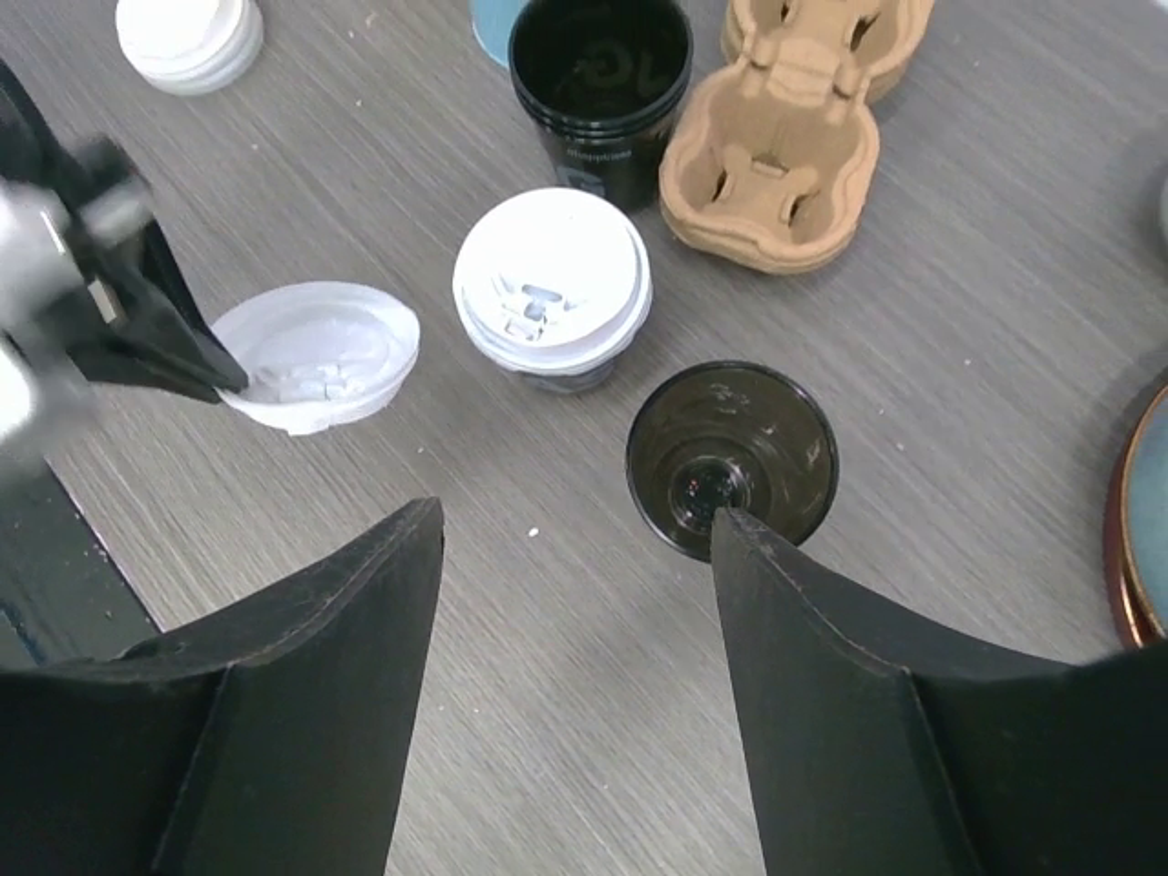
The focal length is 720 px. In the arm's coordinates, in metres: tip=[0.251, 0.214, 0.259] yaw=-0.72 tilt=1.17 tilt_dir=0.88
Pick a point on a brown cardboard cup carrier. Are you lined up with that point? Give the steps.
Brown cardboard cup carrier: pixel (769, 165)
Going straight down, the gripper lands at: (606, 602)
Error right in the image ≈ 0.095 m
Error up in the image ≈ 0.243 m
Image right, in the arm's axes = (cos(yaw), sin(yaw)) = (cos(-0.72), sin(-0.72)) = (0.752, -0.659)
Image up, in the arm's axes = (-sin(yaw), cos(yaw)) = (0.659, 0.752)
Move = error right × image right + error up × image up = 0.095 × (0.752, -0.659) + 0.243 × (0.659, 0.752) = (0.232, 0.120) m
Goal = tip + move = (0.251, 0.214) + (0.232, 0.120) = (0.483, 0.334) m
Length of the move = √(0.232² + 0.120²) = 0.261 m
Lined up (within 0.02 m)? 0.261 ≥ 0.02, so no
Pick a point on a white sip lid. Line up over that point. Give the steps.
White sip lid: pixel (325, 351)
Going straight down, the gripper lands at: (606, 602)
Error right in the image ≈ -0.122 m
Error up in the image ≈ 0.101 m
Image right, in the arm's axes = (cos(yaw), sin(yaw)) = (cos(-0.72), sin(-0.72)) = (0.752, -0.659)
Image up, in the arm's axes = (-sin(yaw), cos(yaw)) = (0.659, 0.752)
Move = error right × image right + error up × image up = -0.122 × (0.752, -0.659) + 0.101 × (0.659, 0.752) = (-0.025, 0.156) m
Goal = tip + move = (0.251, 0.214) + (-0.025, 0.156) = (0.226, 0.370) m
Length of the move = √((-0.025)² + 0.156²) = 0.158 m
Lined up before moving (within 0.02 m)? 0.158 ≥ 0.02, so no
